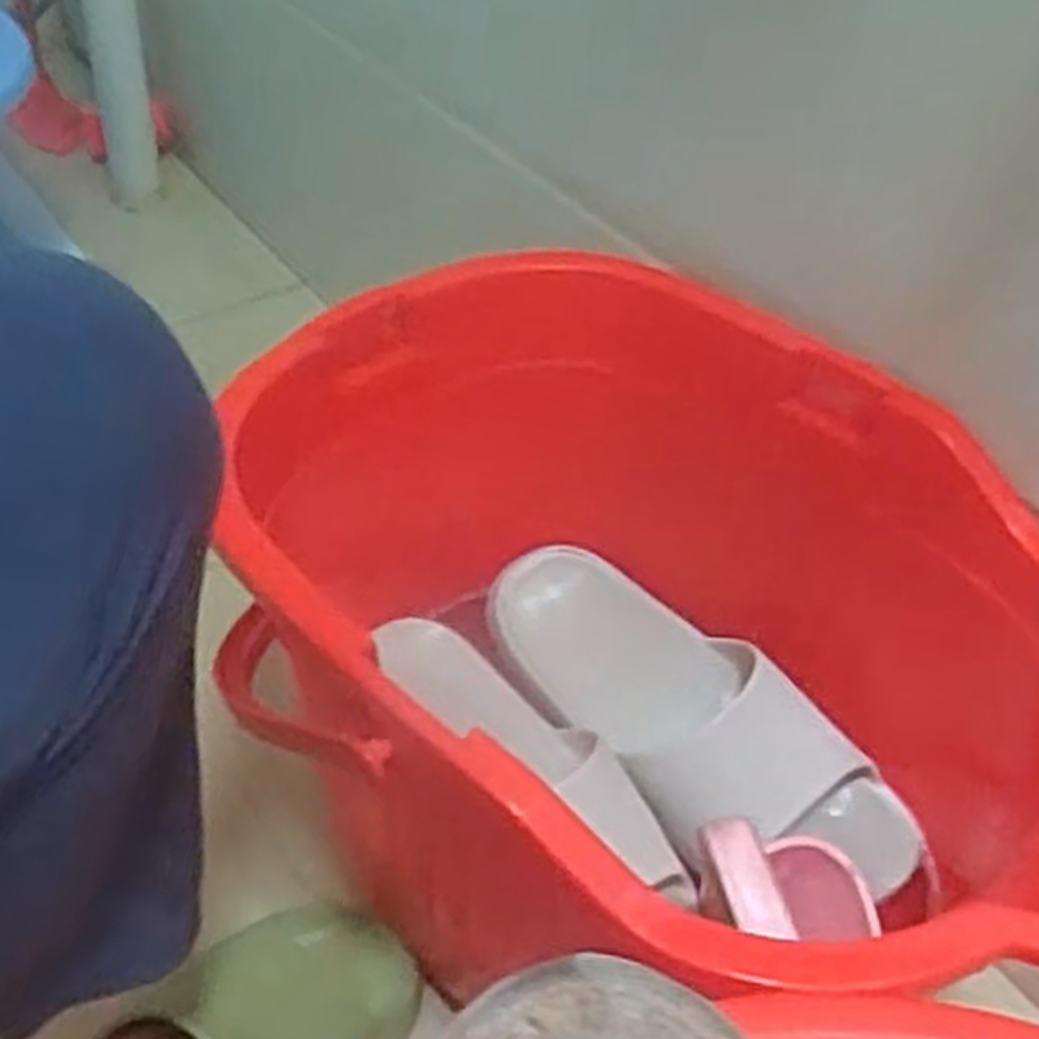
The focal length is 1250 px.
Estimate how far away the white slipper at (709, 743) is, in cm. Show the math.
Opposite edges: (534, 549), (884, 899)
Real span across the view ~ 26.8 cm
Apparent span = sqrt((884 - 534)**2 + (899 - 549)**2) = 495 px
Depth = focal length * real span / apparent span = 1250 * 26.8 / 495 = 67.7 cm
